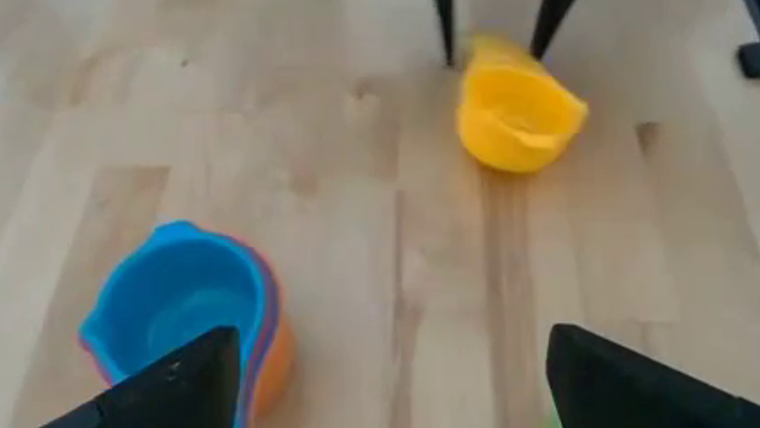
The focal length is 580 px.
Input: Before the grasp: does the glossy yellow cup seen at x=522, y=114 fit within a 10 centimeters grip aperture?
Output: yes
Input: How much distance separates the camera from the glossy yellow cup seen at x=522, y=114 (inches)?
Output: around 13.2 inches
